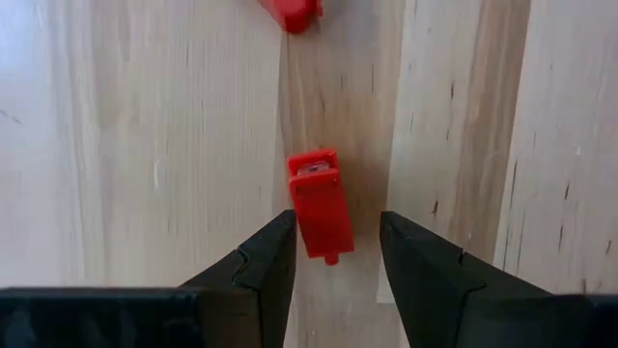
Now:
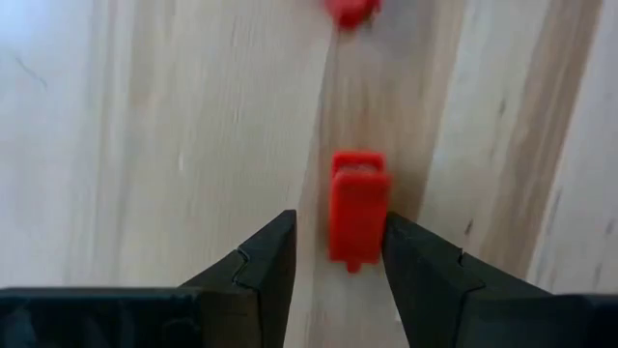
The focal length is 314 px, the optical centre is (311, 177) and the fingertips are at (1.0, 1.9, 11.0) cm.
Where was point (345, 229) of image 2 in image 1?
[315, 225]
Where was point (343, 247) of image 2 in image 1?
[317, 242]
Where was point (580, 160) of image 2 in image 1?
[532, 131]
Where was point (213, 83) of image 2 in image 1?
[176, 100]
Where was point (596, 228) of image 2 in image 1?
[554, 193]
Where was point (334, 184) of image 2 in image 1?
[295, 182]
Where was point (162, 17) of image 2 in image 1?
[118, 43]
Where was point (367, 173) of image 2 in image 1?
[325, 170]
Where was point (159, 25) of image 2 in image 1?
[117, 51]
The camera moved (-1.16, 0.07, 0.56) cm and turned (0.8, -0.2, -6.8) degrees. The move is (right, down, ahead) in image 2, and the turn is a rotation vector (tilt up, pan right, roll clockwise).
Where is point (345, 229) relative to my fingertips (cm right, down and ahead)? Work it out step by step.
In image 1: (315, 225)
Lens distortion: small
Corrected for the turn = (315, 225) rotated by (-0.8, 0.2, 6.8) degrees = (310, 230)
Parallax in x = 310 - 345 = -35 px
Pixels from centre = 310 - 311 = -1 px
Depth = (focal length * move right - pixels from centre * move ahead) / parallax = (314 * (-1.16) - (-1) * 0.56) / (-35) = (-364.24 - (-0.56)) / (-35) = -363.68 / (-35) = 10.4 cm
Right of the camera = (x - centre x) * depth / focal length = (345 - 311) * 10.4 / 314 = 1.1 cm
Down from the camera = (y - centre y) * depth / focal length = (229 - 177) * 10.4 / 314 = 1.7 cm
From the fingertips = (right, down, depth) - fingertips = (1.1, 1.7, 10.4) - (1.0, 1.9, 11.0) = (0.1, -0.2, -0.6) cm
Would closing now pinch that exact spot? yes
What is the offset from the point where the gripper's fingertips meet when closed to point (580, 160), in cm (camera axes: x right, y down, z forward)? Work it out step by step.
In image 1: (532, 131)
Lens distortion: small
Corrected for the turn = (532, 131) rotated by (-0.8, 0.2, 6.8) degrees = (537, 162)
Parallax in x = 537 - 580 = -43 px
Pixels from centre = 537 - 311 = 226 px
Depth = (focal length * move right - pixels from centre * move ahead) / parallax = (314 * (-1.16) - 226 * 0.56) / (-43) = (-364.24 - 126.56) / (-43) = -490.8 / (-43) = 11.4 cm
Right of the camera = (x - centre x) * depth / focal length = (580 - 311) * 11.4 / 314 = 9.8 cm
Down from the camera = (y - centre y) * depth / focal length = (160 - 177) * 11.4 / 314 = -0.6 cm
From the fingertips = (right, down, depth) - fingertips = (9.8, -0.6, 11.4) - (1.0, 1.9, 11.0) = (8.8, -2.5, 0.4) cm
Would closing now pinch that exact spot? no
